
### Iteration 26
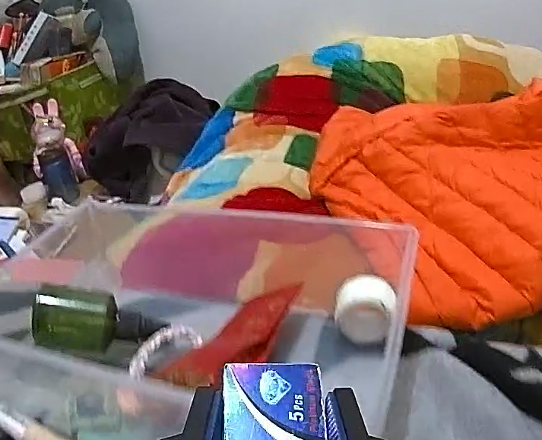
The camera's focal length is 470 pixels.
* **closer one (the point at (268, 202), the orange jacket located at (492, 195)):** The orange jacket located at (492, 195)

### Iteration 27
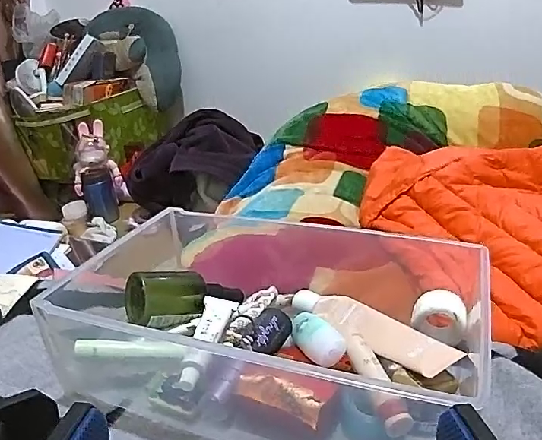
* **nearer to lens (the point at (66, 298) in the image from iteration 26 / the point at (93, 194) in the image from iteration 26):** The point at (66, 298) in the image from iteration 26
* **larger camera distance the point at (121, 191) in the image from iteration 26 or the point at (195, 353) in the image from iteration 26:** The point at (121, 191) in the image from iteration 26
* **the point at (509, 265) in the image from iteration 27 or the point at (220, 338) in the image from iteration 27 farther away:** The point at (509, 265) in the image from iteration 27
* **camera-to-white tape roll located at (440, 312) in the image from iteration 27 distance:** 29.8 cm
